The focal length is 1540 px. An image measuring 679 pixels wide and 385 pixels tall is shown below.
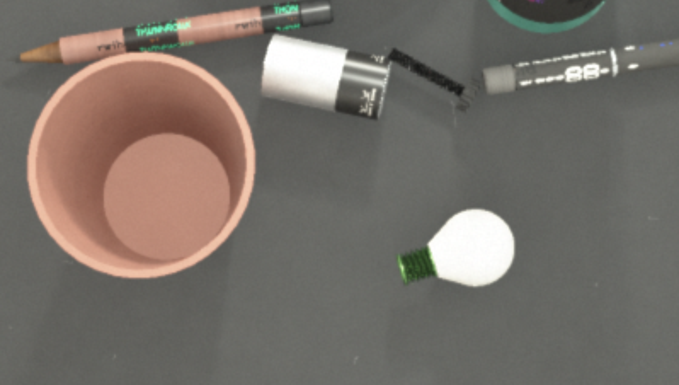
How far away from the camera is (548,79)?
0.65 metres

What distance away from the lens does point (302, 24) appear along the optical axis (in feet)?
2.15

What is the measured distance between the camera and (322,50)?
2.093 ft

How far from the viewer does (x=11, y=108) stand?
660 mm

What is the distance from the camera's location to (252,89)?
659 mm

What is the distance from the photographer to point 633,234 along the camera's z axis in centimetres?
64.6

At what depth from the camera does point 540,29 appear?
65.7cm

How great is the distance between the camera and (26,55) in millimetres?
655

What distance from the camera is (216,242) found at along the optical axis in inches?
22.39
